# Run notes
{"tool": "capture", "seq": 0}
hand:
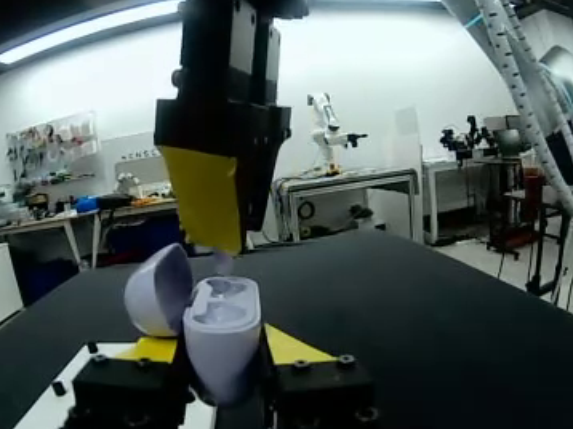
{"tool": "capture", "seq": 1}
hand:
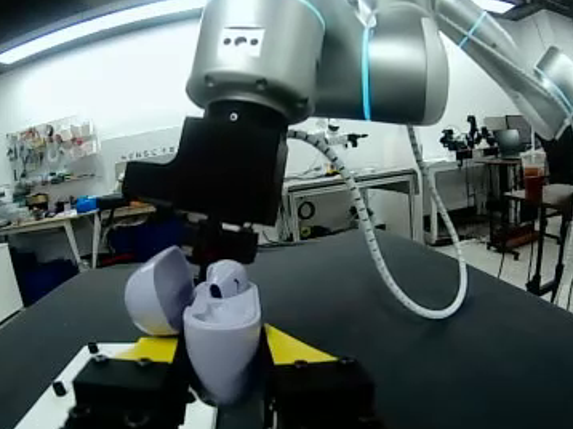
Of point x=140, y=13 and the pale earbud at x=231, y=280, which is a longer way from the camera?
That's point x=140, y=13.
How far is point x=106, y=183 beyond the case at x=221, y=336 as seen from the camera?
Approximately 2.78 meters.
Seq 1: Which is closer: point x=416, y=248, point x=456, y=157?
That's point x=416, y=248.
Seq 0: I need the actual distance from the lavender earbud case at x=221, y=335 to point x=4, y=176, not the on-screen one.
Straight line: 4.01 meters.
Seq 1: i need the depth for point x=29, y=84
2.68 meters from the camera.
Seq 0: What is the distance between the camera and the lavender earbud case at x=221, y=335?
Approximately 0.09 meters.
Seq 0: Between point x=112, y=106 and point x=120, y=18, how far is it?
Straight line: 0.89 meters.
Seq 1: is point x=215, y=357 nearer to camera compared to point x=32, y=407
yes
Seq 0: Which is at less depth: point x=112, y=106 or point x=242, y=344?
The closer one is point x=242, y=344.
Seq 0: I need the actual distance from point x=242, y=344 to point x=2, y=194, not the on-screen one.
~3.78 meters
